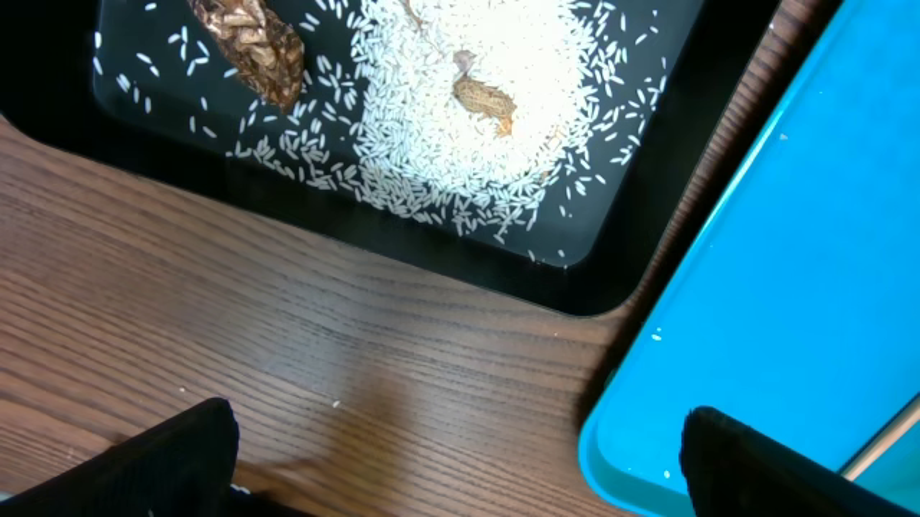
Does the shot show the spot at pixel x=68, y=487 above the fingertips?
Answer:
No.
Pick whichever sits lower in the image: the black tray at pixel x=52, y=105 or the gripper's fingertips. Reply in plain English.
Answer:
The gripper's fingertips are lower in the image.
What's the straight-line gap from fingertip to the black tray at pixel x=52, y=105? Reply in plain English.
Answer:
My estimate: 21.4 centimeters.
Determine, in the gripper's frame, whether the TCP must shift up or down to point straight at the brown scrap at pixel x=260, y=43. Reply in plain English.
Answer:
Go up.
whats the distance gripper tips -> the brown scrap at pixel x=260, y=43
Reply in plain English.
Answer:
Distance is 16.6 centimeters.
